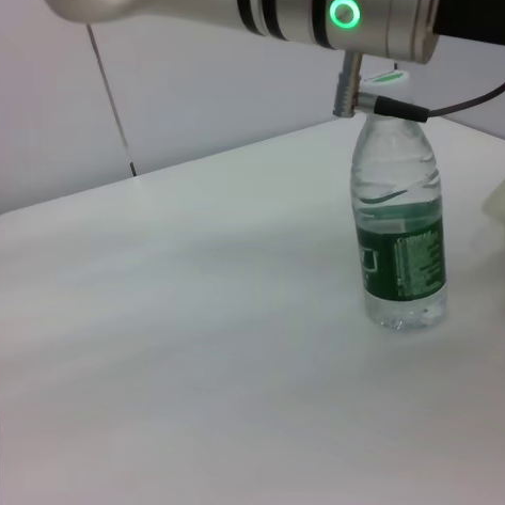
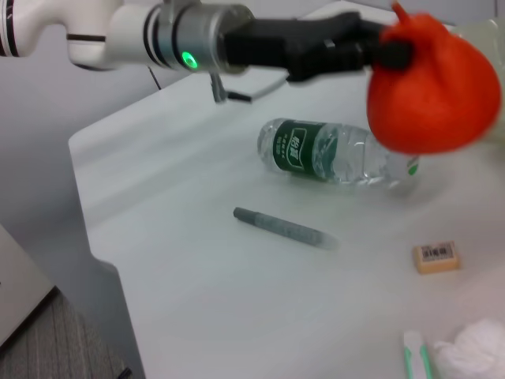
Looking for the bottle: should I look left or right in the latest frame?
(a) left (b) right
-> b
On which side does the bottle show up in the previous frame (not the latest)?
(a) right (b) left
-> a
